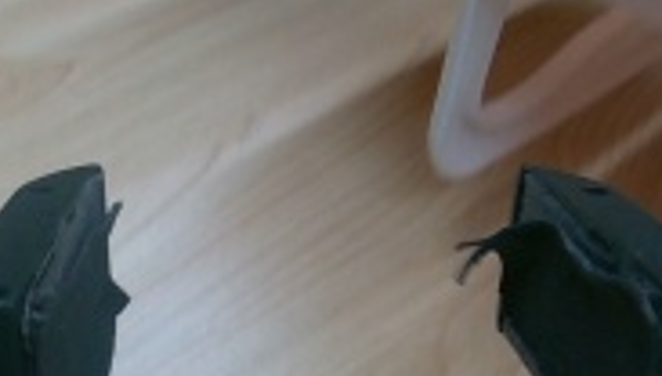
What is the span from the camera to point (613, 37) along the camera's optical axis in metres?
0.357

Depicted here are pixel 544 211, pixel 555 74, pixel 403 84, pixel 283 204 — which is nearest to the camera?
pixel 544 211

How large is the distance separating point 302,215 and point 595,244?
0.166 metres

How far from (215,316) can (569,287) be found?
14.3 centimetres

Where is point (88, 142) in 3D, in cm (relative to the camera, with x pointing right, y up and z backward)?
(-8.1, 1.5, -25.7)

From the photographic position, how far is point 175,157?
0.261 m

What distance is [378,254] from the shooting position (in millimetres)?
250

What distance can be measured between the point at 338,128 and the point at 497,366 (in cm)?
10.2

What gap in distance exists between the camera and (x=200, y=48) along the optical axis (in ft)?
0.984

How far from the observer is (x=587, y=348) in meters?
0.092

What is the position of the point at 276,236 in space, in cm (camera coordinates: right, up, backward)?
(-1.8, -1.6, -24.7)

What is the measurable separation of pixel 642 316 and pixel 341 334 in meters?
0.151

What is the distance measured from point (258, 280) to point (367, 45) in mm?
127

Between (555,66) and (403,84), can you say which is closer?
(403,84)

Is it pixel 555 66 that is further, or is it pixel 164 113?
pixel 555 66

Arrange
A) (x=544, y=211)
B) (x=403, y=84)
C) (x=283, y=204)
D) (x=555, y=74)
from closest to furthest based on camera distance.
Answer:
1. (x=544, y=211)
2. (x=283, y=204)
3. (x=403, y=84)
4. (x=555, y=74)

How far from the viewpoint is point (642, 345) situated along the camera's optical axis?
0.082m

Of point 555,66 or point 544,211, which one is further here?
point 555,66

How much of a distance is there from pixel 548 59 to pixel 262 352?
18.9cm

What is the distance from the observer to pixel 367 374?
0.221 meters

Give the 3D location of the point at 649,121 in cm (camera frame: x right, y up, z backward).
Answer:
(12.3, 2.5, -32.4)

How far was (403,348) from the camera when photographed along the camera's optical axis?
229mm

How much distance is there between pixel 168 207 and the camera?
0.805ft
